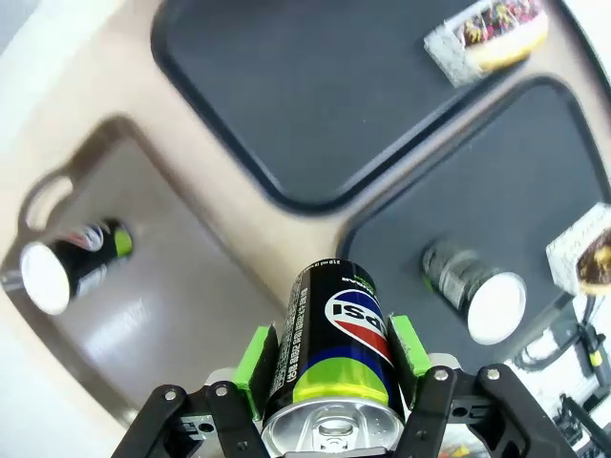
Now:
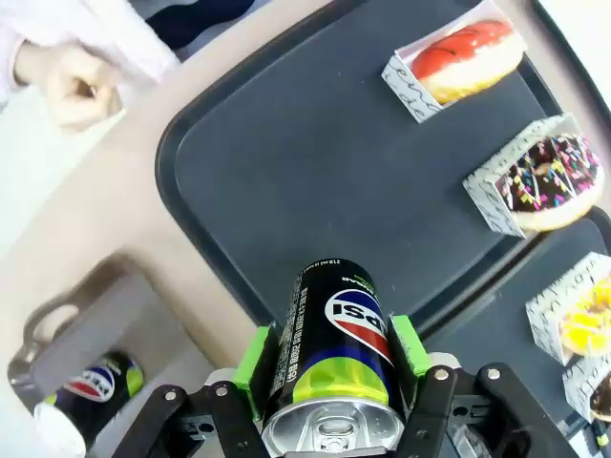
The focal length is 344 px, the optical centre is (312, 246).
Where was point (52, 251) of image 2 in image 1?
[50, 134]
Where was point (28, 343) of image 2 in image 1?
[21, 234]
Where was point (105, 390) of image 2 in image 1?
[94, 241]
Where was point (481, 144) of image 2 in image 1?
[440, 16]
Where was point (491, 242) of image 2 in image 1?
[454, 96]
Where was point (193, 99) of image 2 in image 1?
out of view
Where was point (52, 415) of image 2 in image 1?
[39, 256]
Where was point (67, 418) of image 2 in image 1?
[53, 254]
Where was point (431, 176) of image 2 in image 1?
[396, 38]
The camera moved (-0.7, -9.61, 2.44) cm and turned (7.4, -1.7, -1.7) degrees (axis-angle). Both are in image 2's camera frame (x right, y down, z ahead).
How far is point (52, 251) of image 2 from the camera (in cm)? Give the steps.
In image 1: (50, 134)
Lens distortion: too large to triangulate
Estimated depth ≈ 27.9 cm
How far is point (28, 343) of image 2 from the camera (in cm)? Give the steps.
In image 1: (21, 234)
Lens distortion: too large to triangulate
Estimated depth ≈ 27.9 cm
